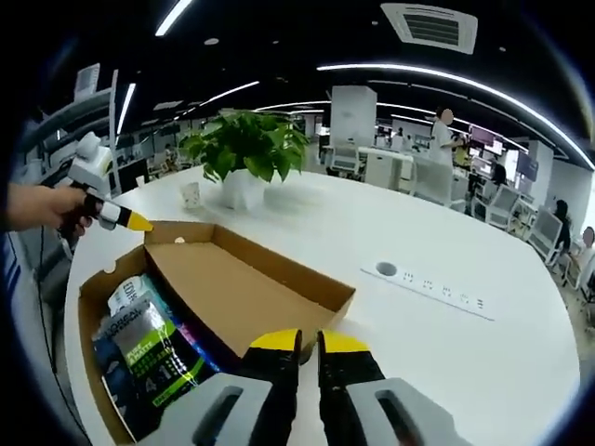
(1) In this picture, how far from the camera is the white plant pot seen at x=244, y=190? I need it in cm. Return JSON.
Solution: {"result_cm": 54.4}
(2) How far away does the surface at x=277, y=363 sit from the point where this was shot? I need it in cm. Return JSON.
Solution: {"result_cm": 6.9}
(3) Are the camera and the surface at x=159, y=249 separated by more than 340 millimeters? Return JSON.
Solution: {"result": false}
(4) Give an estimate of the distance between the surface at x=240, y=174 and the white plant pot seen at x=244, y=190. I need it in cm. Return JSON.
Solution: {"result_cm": 5.6}
